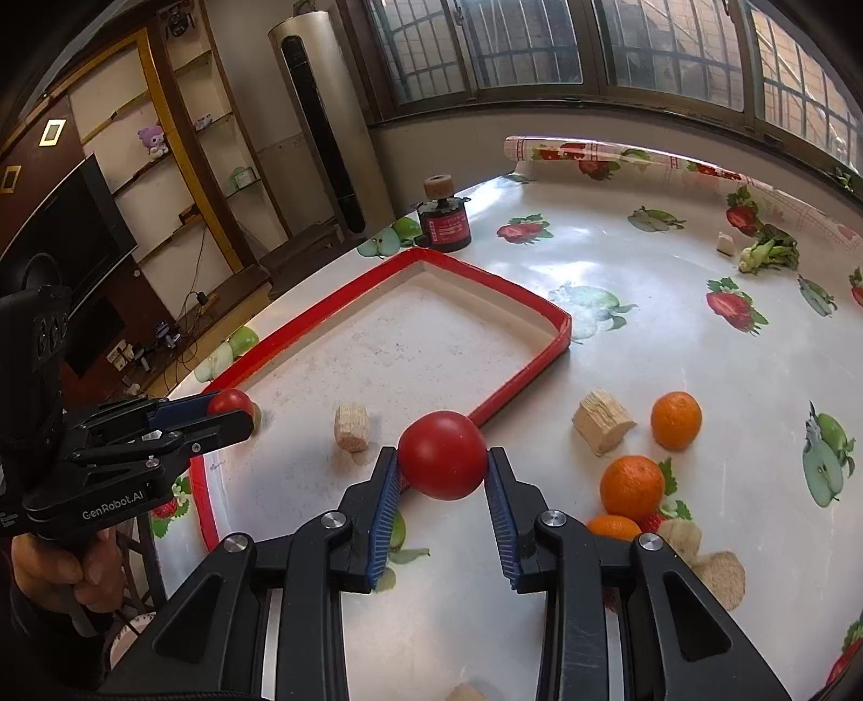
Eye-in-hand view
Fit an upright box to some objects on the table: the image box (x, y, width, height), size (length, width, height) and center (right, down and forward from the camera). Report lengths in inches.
- orange fruit: [650, 391, 52, 59], [1.2, 1.1, 1.1], [5.8, 1.7, 6.2] in

